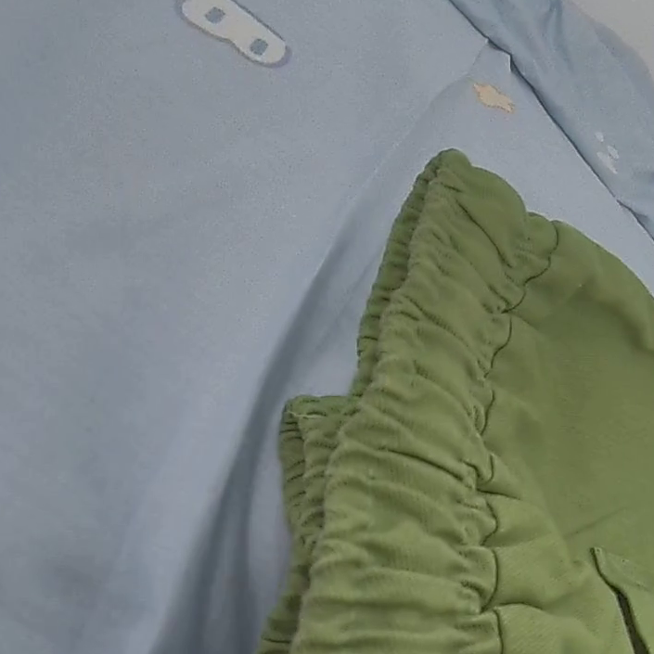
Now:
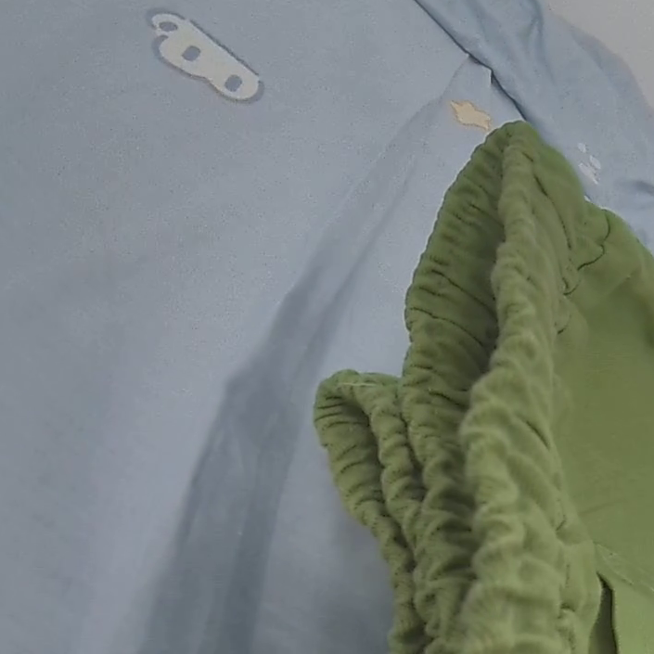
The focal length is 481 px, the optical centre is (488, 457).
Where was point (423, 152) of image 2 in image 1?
[450, 130]
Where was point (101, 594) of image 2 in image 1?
[115, 592]
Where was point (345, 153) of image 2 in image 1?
[373, 125]
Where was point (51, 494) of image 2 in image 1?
[56, 477]
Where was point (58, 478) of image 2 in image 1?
[65, 457]
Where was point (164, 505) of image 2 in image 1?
[187, 490]
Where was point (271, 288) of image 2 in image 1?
[302, 257]
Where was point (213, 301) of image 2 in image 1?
[241, 268]
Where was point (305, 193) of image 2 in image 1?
[335, 162]
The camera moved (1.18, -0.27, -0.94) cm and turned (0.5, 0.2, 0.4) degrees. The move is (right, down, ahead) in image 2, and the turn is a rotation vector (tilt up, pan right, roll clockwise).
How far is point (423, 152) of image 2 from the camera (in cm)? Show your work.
In image 1: (450, 130)
Lens distortion: too large to triangulate
Estimated depth ≈ 21.1 cm
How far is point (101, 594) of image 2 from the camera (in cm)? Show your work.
In image 1: (115, 592)
Lens distortion: too large to triangulate
Estimated depth ≈ 6.9 cm
